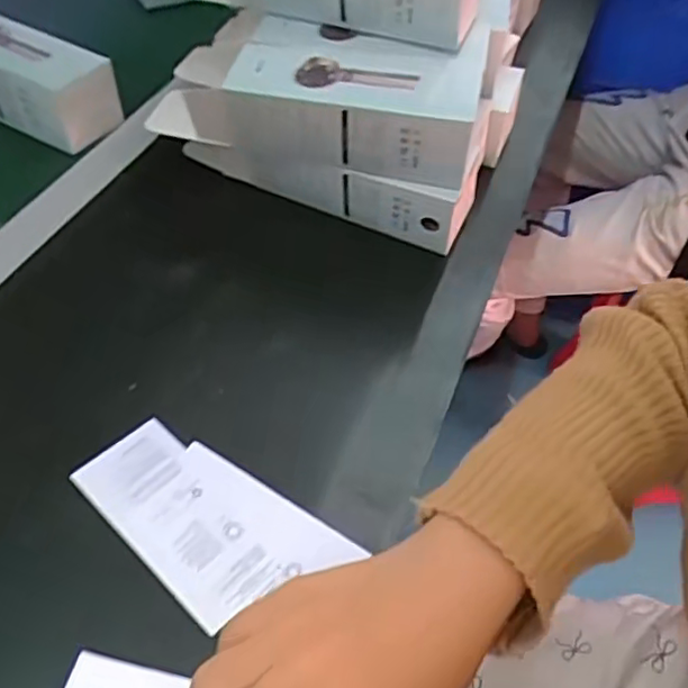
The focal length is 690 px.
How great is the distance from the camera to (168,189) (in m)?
0.521

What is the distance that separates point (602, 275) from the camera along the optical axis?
36.33 inches

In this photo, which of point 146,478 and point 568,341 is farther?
point 568,341

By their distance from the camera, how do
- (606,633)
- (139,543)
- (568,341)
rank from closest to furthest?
(139,543)
(606,633)
(568,341)

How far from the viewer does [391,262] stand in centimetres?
52.0

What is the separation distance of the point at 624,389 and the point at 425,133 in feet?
0.652

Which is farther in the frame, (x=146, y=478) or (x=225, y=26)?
(x=225, y=26)

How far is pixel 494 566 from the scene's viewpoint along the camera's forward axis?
27.3 cm

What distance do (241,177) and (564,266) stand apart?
0.543 metres

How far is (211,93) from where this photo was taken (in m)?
0.438

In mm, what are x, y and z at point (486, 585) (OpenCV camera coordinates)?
(55, 94, 268)

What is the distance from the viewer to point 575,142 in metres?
1.088

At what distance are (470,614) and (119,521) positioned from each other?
0.192 metres

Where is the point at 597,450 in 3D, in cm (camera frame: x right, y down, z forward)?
(11.8, 4.9, 32.1)

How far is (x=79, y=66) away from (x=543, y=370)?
113.5 cm

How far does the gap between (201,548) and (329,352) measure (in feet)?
0.590

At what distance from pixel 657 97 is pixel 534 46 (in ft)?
0.834

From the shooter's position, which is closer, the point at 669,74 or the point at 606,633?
the point at 606,633

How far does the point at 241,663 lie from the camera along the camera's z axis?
0.266 meters

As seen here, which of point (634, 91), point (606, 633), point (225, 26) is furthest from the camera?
point (634, 91)

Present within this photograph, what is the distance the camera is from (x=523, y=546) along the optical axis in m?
0.280

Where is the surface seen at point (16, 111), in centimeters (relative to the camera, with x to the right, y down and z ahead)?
(-26.9, -19.1, 56.7)

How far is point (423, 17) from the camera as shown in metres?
0.451
